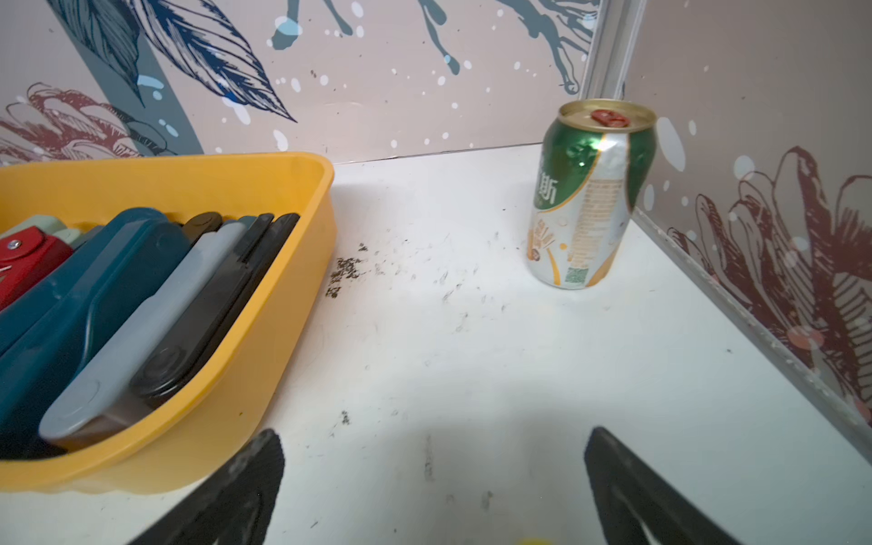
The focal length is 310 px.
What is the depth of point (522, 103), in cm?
45.0
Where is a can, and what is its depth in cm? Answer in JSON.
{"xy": [601, 139], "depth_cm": 16.9}
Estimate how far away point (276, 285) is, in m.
0.161
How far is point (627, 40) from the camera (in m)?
0.380
